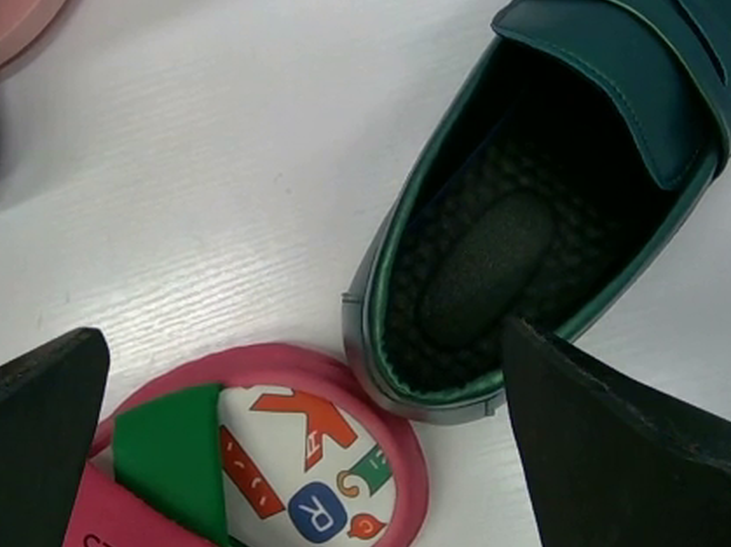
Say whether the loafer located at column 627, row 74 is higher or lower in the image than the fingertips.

higher

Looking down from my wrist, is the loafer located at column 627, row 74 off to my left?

no

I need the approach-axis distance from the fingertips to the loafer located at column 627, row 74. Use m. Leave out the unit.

0.091

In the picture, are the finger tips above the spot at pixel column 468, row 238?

no

